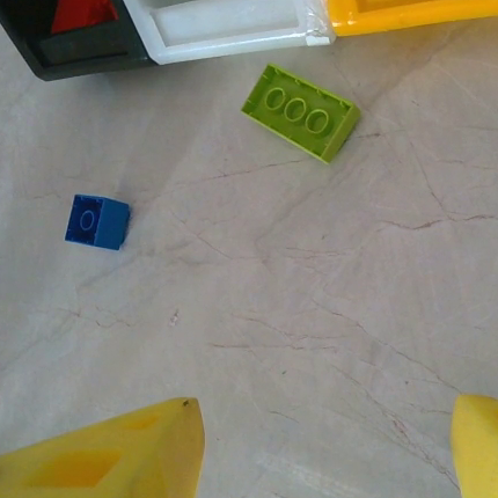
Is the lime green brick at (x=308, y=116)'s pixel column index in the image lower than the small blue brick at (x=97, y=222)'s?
no

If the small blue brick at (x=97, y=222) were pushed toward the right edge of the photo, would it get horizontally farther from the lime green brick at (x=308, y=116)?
no

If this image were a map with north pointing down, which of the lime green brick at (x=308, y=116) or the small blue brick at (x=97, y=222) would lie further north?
the small blue brick

